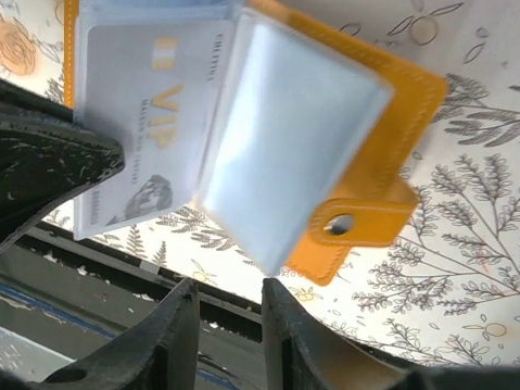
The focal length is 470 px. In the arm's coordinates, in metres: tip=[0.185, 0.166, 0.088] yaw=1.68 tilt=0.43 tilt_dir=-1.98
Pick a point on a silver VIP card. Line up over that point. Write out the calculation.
Silver VIP card: at (155, 63)
Spot straight below the gripper: (272, 211)
Offset right in the image ≈ -0.040 m
Offset up in the image ≈ 0.056 m
Image right, in the arm's axes = (cos(yaw), sin(yaw)) = (cos(1.68), sin(1.68)) = (-0.109, 0.994)
Image up, in the arm's axes = (-sin(yaw), cos(yaw)) = (-0.994, -0.109)
Move = offset right × image right + offset up × image up = -0.040 × (-0.109, 0.994) + 0.056 × (-0.994, -0.109) = (-0.051, -0.046) m
Goal = tip + move = (0.185, 0.166) + (-0.051, -0.046) = (0.134, 0.120) m
Distance to move = √((-0.051)² + (-0.046)²) = 0.069 m
Lined up before moving (within 0.02 m)? 0.069 ≥ 0.02, so no
